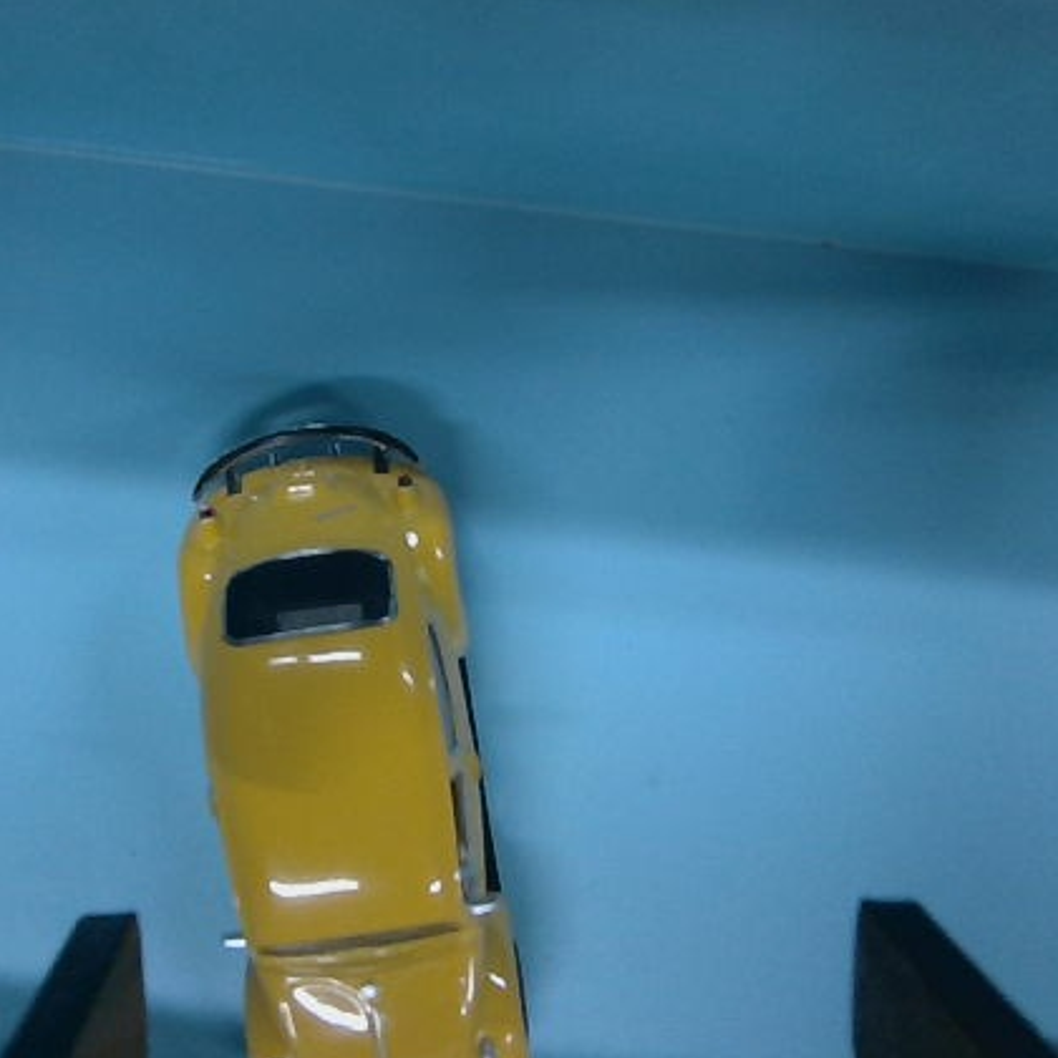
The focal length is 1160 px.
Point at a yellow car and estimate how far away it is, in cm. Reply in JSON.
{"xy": [316, 563], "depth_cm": 18.5}
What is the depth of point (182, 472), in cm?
21.6
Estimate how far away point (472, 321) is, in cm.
21.1
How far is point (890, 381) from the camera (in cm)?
21.1
